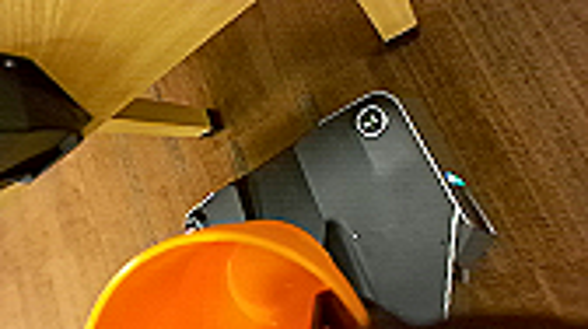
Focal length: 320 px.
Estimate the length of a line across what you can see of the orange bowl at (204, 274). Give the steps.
Physical size ≈ 8.9 cm
Opposite edges: (117, 274), (341, 274)
Apparent size = 341 − 117 = 224 px
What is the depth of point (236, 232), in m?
0.12
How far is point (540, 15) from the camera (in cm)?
65.8
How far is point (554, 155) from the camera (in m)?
0.66
